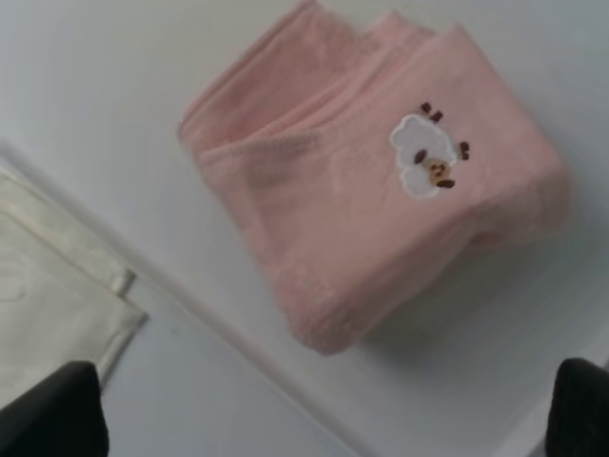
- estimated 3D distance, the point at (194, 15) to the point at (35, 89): 0.088 meters.
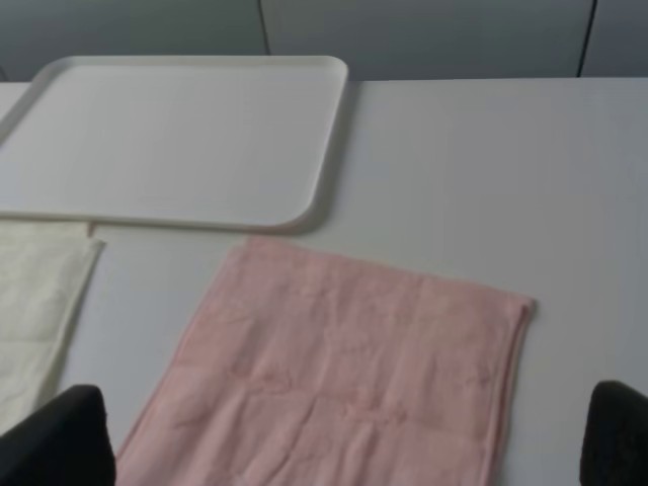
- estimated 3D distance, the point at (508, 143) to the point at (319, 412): 0.290 meters.
